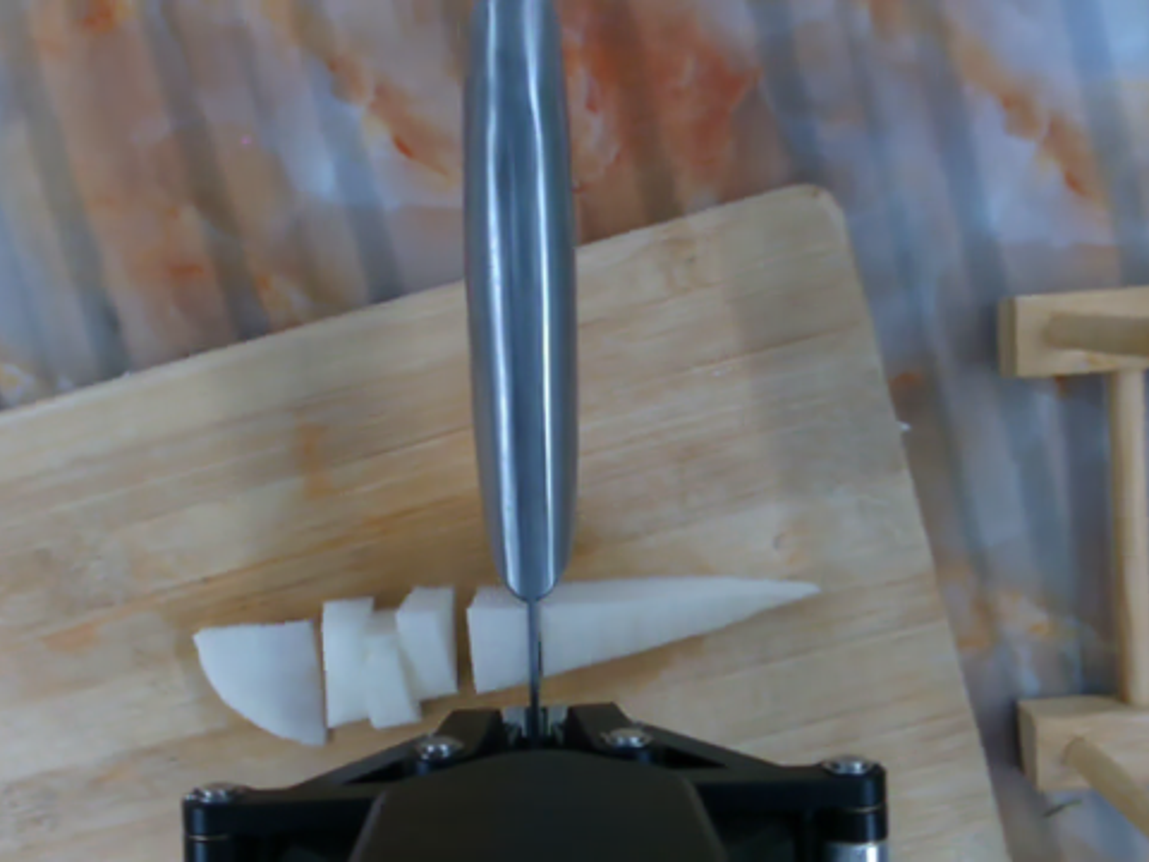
**If the white radish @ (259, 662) were nudged slightly to the left in the image, would the gap between it and the grey handle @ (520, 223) in the photo shrink?**
no

**If this photo were mirrored left-to-right, would the grey handle then appear to the left of the white radish?**
yes

**If this were one lens of a stereo pair, which would show the larger disparity between left and right images: the grey handle or the white radish?**
the grey handle

**For an observer way out past the grey handle and the white radish, facing the camera, which would be the background object, the grey handle or the white radish?**
the grey handle

